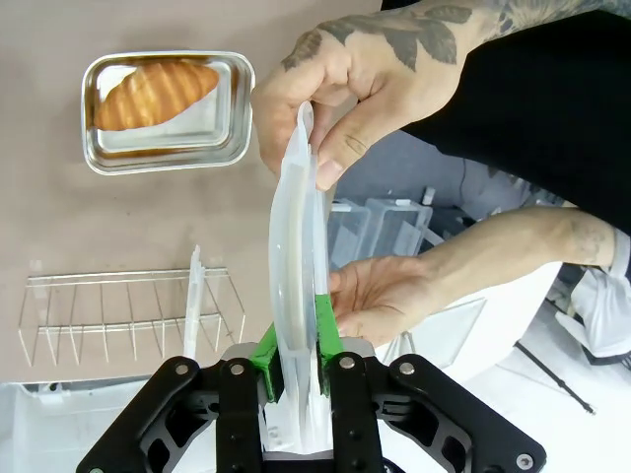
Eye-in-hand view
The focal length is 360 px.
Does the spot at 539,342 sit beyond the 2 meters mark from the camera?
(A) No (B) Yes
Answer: (B)
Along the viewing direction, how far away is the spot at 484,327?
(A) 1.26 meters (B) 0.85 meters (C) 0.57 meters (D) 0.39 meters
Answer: (A)
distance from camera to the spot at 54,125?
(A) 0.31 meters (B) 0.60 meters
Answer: (A)
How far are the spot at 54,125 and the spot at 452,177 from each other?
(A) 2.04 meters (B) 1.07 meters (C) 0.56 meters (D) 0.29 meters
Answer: (A)
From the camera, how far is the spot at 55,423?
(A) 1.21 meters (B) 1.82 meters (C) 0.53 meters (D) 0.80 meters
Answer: (A)
